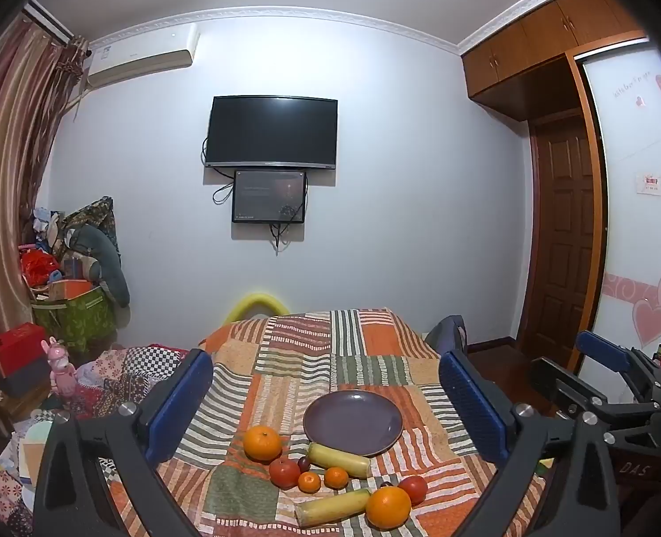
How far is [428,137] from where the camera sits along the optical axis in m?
1.58

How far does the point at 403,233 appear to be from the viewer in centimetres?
164.7

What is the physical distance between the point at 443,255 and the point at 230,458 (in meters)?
1.72

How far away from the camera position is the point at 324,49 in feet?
4.43

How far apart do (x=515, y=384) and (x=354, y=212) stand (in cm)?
164.9

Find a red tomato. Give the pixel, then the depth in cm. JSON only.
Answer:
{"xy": [285, 473], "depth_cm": 31.0}

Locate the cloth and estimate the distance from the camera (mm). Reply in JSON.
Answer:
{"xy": [299, 355], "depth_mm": 701}

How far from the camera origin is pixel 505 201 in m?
1.79

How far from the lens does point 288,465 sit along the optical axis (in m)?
0.32

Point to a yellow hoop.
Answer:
(259, 304)

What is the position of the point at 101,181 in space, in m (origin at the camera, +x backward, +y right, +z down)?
(-1.189, -1.434, -0.557)

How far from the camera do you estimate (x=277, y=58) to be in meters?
1.31

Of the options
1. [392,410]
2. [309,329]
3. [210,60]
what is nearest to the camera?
[392,410]

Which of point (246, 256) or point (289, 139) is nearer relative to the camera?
point (289, 139)

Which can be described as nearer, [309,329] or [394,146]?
[309,329]

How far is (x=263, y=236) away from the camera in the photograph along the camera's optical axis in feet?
4.86

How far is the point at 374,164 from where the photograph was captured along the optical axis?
5.052 ft

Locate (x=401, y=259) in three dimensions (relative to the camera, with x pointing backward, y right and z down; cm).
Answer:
(-167.0, 44.6, -5.8)

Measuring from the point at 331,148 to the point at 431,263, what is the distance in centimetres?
96.6

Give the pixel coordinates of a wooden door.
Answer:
[565,236]

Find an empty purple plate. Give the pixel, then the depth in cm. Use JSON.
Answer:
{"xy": [353, 423], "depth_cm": 46.8}

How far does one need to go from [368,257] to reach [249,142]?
0.96 metres
